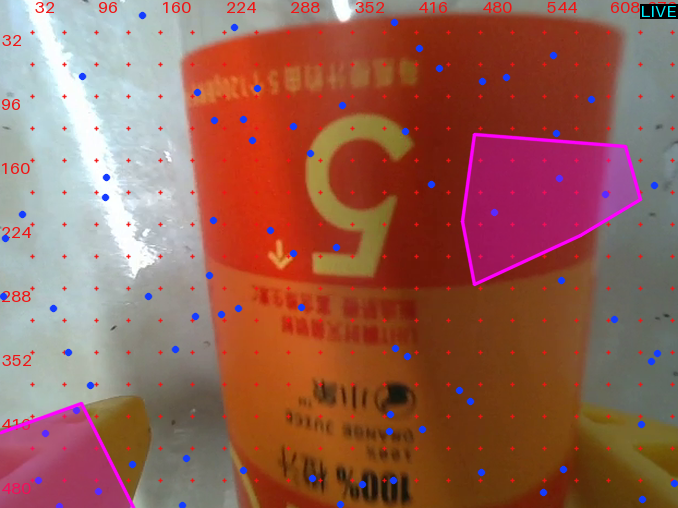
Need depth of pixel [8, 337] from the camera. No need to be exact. Approx. 10 cm
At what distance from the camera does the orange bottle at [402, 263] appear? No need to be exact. Approx. 5 cm
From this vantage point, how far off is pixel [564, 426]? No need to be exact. Approx. 6 cm
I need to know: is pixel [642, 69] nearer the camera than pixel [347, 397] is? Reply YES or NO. NO
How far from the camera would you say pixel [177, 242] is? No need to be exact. Approx. 10 cm
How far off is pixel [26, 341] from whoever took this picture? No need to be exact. Approx. 10 cm
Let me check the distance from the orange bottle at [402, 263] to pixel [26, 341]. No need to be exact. Approx. 10 cm
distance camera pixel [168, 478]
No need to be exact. Approx. 11 cm
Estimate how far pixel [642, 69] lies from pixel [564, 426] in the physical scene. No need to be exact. Approx. 9 cm
